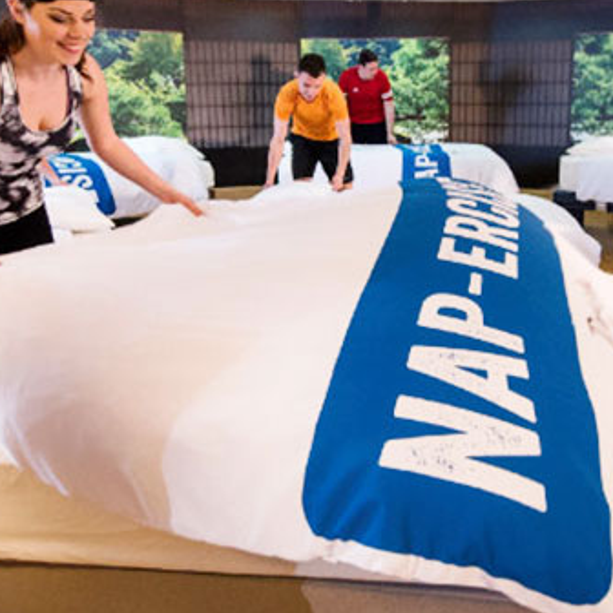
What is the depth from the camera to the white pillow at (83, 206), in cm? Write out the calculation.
Opposite edges: (50, 221), (112, 221)
Actual size across the view ≈ 25.9 cm
Size in pixels = 112 - 50 = 62 px
Focal length ≈ 730 px
Depth = focal length × actual size / size in pixels = 730 × 25.9 / 62 = 305.0 cm
